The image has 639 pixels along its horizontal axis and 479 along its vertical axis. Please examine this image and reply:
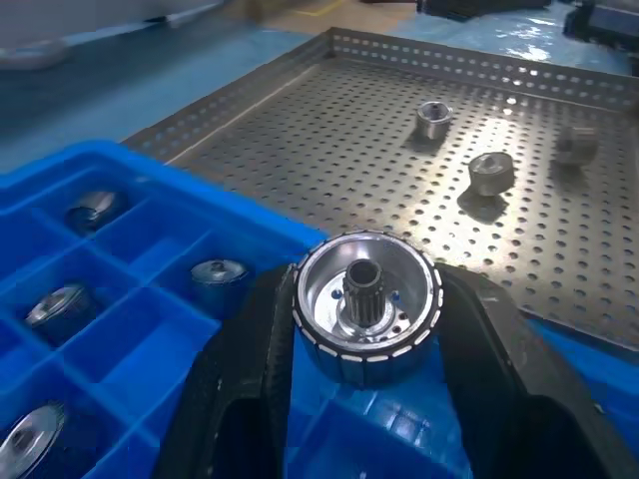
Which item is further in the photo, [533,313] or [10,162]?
[10,162]

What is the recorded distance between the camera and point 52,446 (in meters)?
0.15

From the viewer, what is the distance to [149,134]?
33.8 centimetres

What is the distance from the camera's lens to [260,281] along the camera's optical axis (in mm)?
94

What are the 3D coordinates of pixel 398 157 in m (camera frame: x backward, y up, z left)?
(-0.367, 0.080, -0.074)

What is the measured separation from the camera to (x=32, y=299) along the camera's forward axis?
0.691 feet

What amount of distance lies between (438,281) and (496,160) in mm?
265

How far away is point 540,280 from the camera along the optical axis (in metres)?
0.25

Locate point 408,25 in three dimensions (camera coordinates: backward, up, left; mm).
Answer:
(-667, 372, -152)

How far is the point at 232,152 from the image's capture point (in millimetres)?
375

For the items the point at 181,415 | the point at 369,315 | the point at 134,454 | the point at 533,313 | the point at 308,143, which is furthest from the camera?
the point at 308,143

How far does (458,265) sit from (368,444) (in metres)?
0.14

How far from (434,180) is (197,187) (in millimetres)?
203

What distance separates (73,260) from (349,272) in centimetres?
19.7

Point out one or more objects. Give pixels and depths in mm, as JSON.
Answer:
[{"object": "metal roller", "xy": [367, 304], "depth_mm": 90}]

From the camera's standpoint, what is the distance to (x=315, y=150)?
37.8cm

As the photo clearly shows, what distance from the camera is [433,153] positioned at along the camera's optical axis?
1.226 feet

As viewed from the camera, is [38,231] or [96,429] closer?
[96,429]
